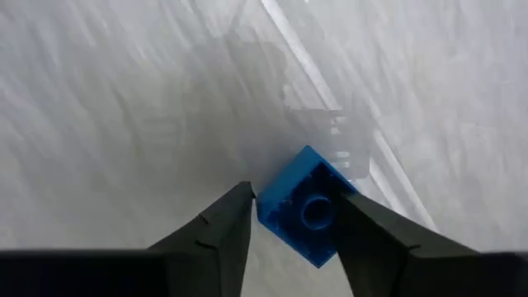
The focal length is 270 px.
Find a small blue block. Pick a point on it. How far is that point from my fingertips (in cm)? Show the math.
Where the fingertips would meet: at (289, 193), depth ≈ 10.9 cm
Small blue block: at (295, 209), depth ≈ 9.3 cm
Ahead = object depth − fingertip depth = 9.3 − 10.9 = -1.6 cm
Right of the fingertips ≈ 0.1 cm
Down from the fingertips ≈ 0.3 cm
Distance = √(ahead² + right² + down²) = √((-1.6)² + 0.1² + 0.3²) = 1.6 cm
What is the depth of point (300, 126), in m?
0.109
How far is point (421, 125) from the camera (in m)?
0.112
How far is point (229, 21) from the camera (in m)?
0.098
